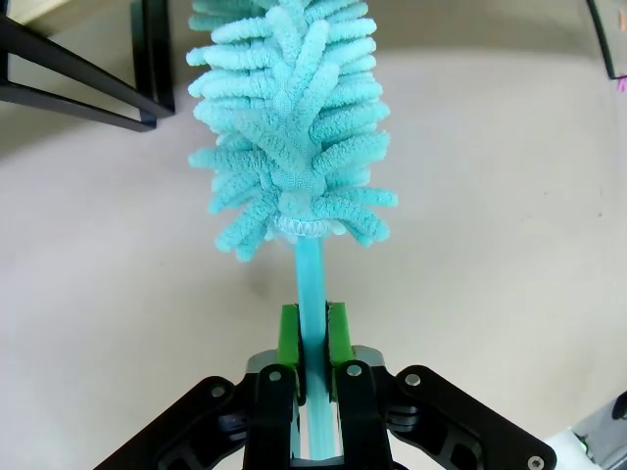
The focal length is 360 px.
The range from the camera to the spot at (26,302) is 22 centimetres.
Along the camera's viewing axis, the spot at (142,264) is 23 centimetres out.
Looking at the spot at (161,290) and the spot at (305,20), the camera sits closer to the spot at (305,20).
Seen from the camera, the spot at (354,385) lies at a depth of 10 centimetres.
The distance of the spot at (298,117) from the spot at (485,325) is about 24 centimetres.
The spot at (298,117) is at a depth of 10 centimetres.
